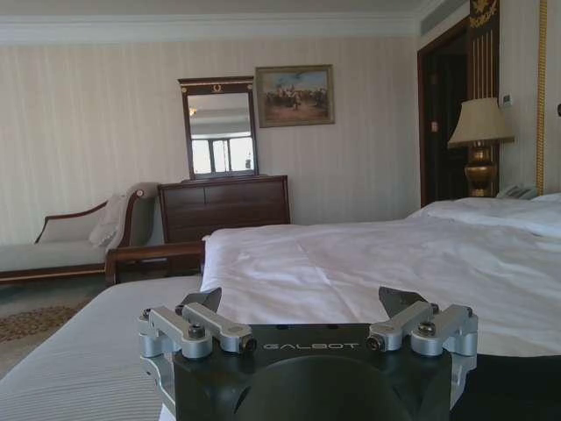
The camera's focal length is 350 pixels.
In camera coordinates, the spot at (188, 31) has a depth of 3.39 meters.
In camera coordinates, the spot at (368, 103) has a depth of 3.70 meters.
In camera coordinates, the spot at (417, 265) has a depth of 0.88 meters.
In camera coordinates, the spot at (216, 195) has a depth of 3.10 meters.
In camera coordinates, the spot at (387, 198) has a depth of 3.82 meters.
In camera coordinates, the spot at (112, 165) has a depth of 3.41 meters.
